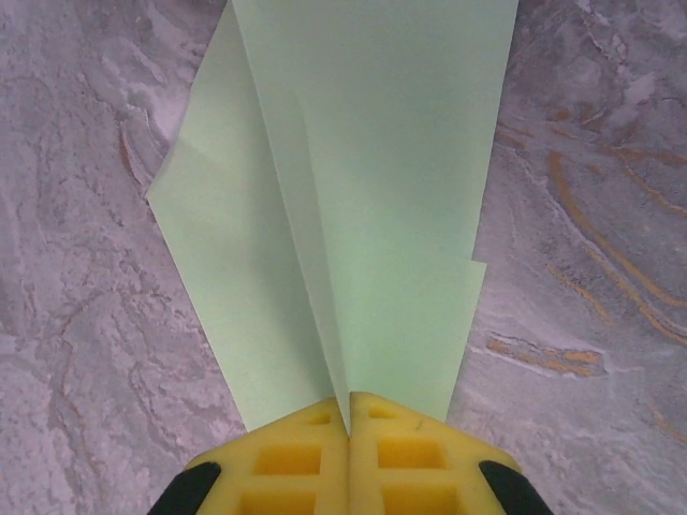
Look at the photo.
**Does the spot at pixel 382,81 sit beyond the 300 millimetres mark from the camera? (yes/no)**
No

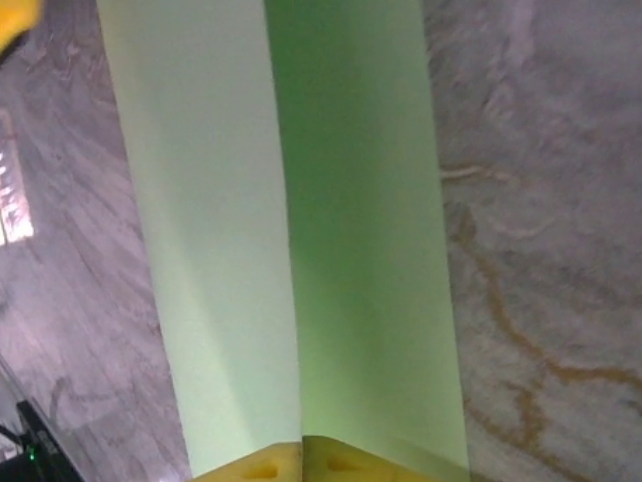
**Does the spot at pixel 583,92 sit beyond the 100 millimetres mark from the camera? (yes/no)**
No

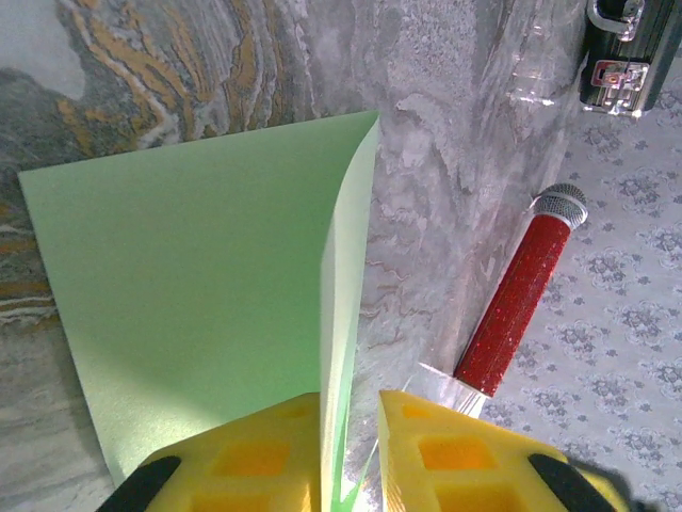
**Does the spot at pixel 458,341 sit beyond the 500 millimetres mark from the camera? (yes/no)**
No

